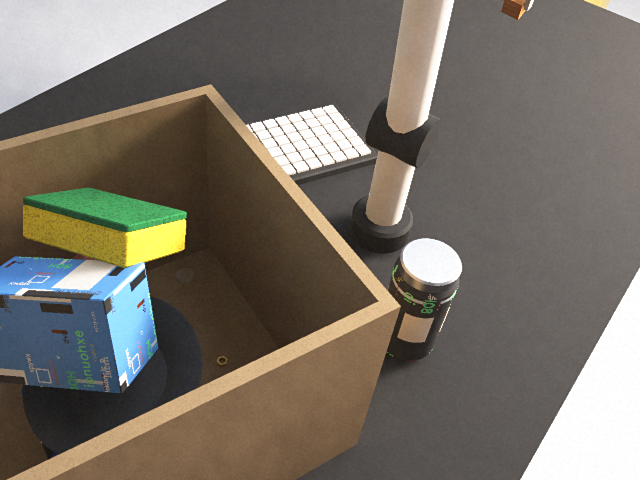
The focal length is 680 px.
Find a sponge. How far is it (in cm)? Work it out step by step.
Location: (104, 226)
Endpoints: (23, 206), (183, 247)
Size in the image = √((183 − 23)² + (247 − 206)²) = 165 px
Actual size ≈ 13.0 cm
Depth = focal length × actual size / size in the image = 680 × 13.0 / 165 = 53.6 cm
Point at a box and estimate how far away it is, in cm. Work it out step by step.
Location: (74, 323)
Endpoints: (75, 388), (81, 260)
Size in the image = √((81 − 75)² + (388 − 260)²) = 128 px
Actual size ≈ 9.6 cm
Depth = focal length × actual size / size in the image = 680 × 9.6 / 128 = 51.0 cm
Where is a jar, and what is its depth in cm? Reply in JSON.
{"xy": [422, 296], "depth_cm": 63.8}
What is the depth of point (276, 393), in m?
0.47
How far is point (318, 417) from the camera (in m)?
0.55
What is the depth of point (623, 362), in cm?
189.2
